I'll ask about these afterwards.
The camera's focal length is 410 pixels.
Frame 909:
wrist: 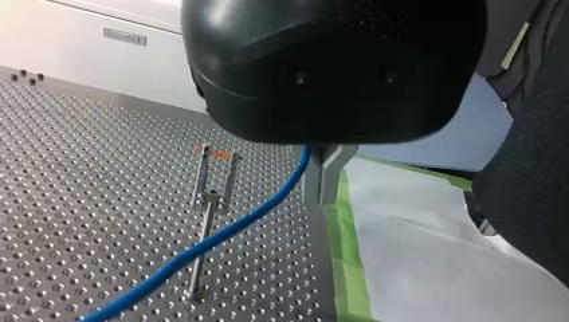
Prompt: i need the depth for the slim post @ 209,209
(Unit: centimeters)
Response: 35.8 centimeters.

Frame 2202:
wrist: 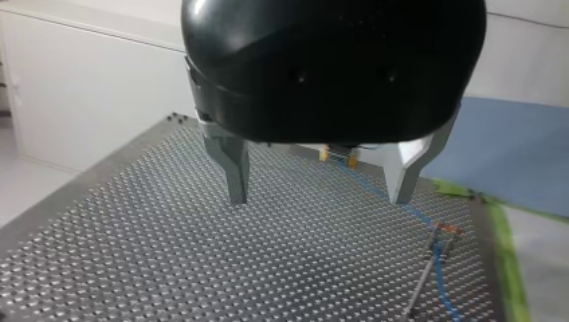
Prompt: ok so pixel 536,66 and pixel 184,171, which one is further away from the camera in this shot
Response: Pixel 536,66.

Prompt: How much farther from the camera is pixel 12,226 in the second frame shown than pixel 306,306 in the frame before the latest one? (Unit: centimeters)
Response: 19.6 centimeters.

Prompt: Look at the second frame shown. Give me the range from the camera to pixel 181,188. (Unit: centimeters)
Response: 79.5 centimeters.

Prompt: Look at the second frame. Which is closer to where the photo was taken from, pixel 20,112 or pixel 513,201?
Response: Pixel 513,201.

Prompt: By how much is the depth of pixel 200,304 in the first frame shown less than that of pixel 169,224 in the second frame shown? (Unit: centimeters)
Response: 29.6 centimeters.

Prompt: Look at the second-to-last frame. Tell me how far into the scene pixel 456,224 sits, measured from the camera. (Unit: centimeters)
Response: 73.5 centimeters.

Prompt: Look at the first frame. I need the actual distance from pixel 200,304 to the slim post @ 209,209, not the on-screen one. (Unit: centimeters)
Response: 10.8 centimeters.

